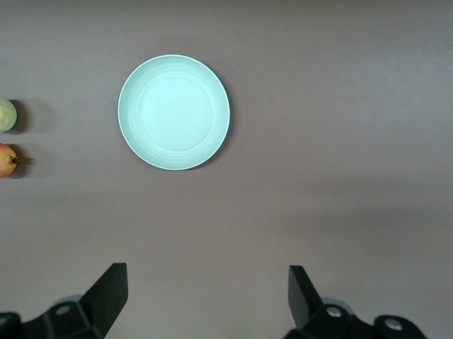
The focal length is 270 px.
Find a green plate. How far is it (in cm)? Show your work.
Location: (173, 106)
Edge pixels: (174, 55), (174, 169)
Size in the image = 169 - 55 = 114 px
True size ≈ 23.0 cm
Depth = focal length × true size / size in the image = 270 × 23.0 / 114 = 54.5 cm
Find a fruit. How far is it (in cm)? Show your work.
Location: (8, 158)
Edge pixels: (9, 147), (9, 174)
Size in the image = 174 - 147 = 27 px
True size ≈ 5.9 cm
Depth = focal length × true size / size in the image = 270 × 5.9 / 27 = 59.0 cm
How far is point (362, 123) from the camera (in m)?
0.550
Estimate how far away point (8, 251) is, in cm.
64.9
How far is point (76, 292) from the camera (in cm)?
65.7
